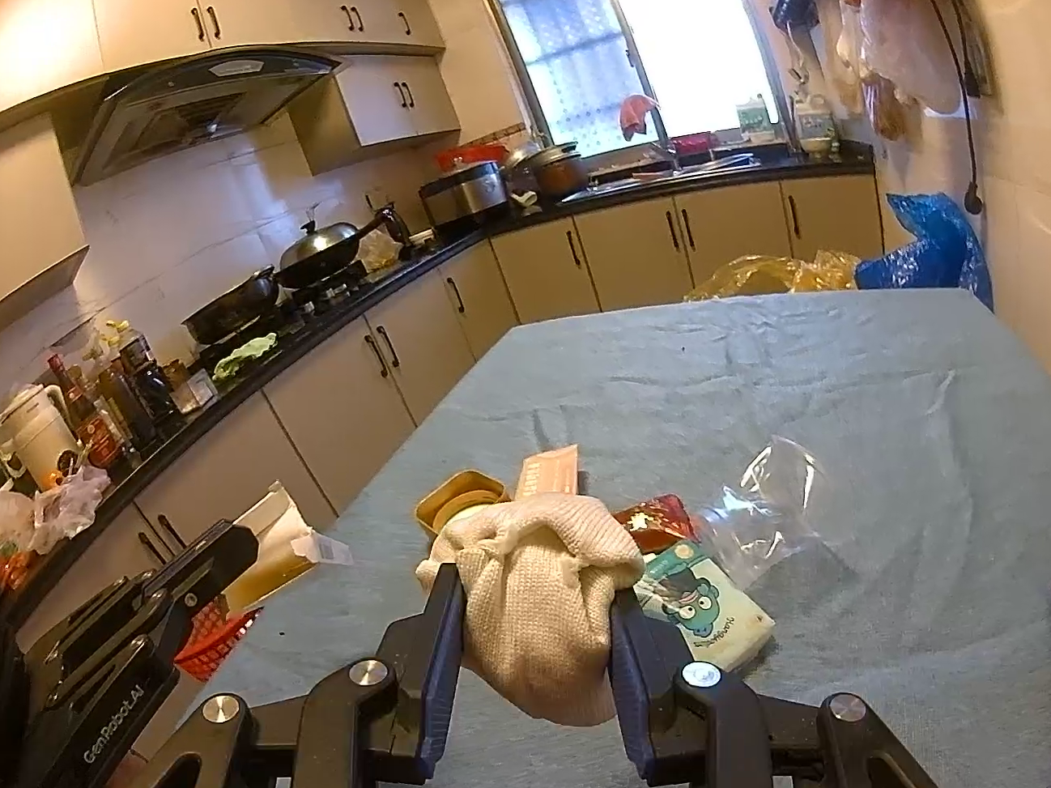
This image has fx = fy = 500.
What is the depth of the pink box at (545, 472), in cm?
39.8
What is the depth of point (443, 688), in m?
0.081
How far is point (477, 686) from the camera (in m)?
0.263
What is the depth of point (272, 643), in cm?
33.6
